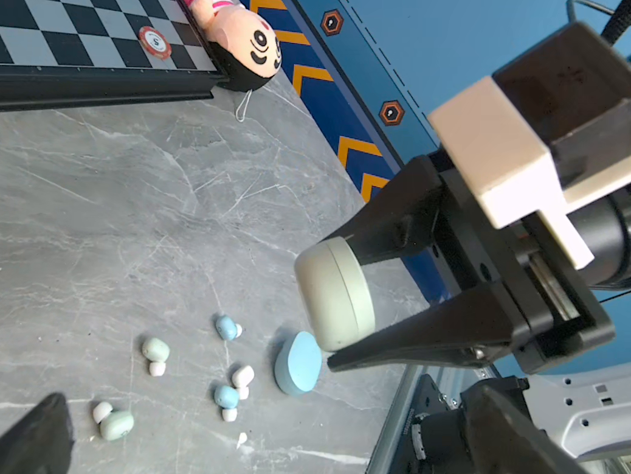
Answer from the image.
To centre the red chip at x=150, y=37 in view, should the wrist camera pan left or right?
left
In the camera's view, would moving the gripper a little to the left bring it sideways nearer to the red chip at x=150, y=37?
yes
